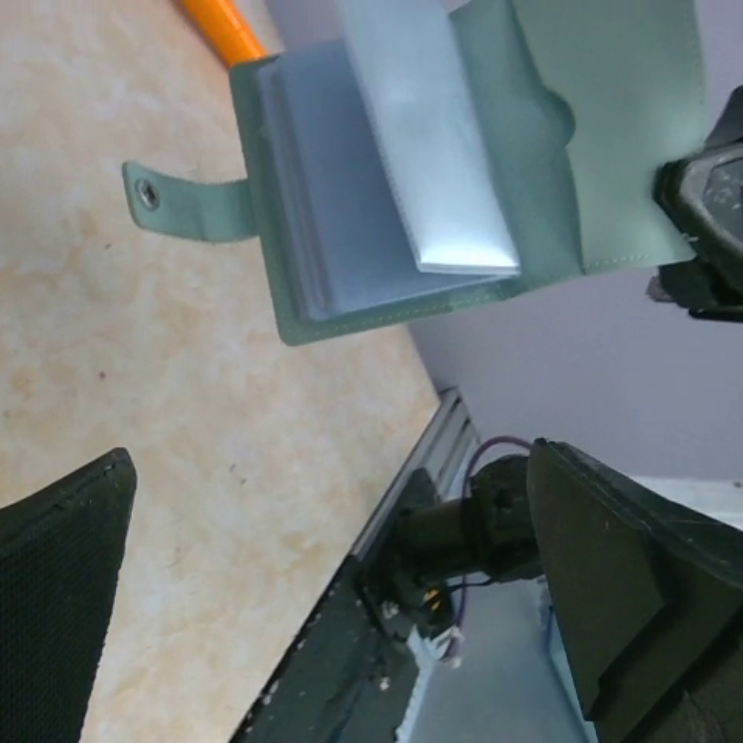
**how far in front of the tool tip is the sage-green card holder at (582, 68), along the approach
Give it in centimetres.**
13.1 cm

**Is the sage-green card holder at (582, 68) sitting left or right of the fingertips?**
Right

